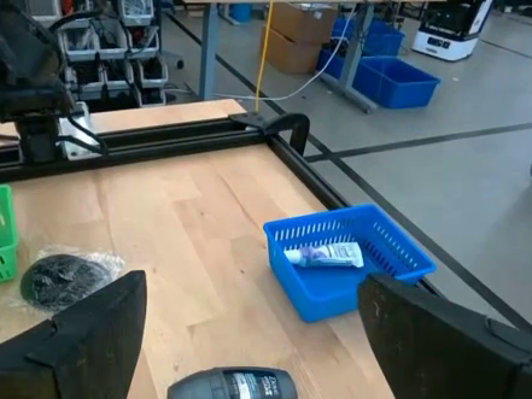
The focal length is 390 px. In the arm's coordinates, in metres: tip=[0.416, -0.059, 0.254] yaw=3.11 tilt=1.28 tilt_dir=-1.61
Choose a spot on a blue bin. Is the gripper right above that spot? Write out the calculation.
Blue bin: at (381, 245)
Spot straight below the gripper: below the image
Offset right in the image ≈ 0.196 m
Offset up in the image ≈ 0.275 m
Image right, in the arm's axes = (cos(yaw), sin(yaw)) = (cos(3.11), sin(3.11)) = (-1.000, 0.032)
Image up, in the arm's axes = (-sin(yaw), cos(yaw)) = (-0.032, -1.000)
Move = offset right · image right + offset up · image up = 0.196 · (-1.000, 0.032) + 0.275 · (-0.032, -1.000) = (-0.205, -0.269) m
New position = tip + move = (0.416, -0.059) + (-0.205, -0.269) = (0.211, -0.328) m
Length of the move = √((-0.205)² + (-0.269)²) = 0.338 m
Lined up (within 0.02 m)? 0.338 ≥ 0.02, so no
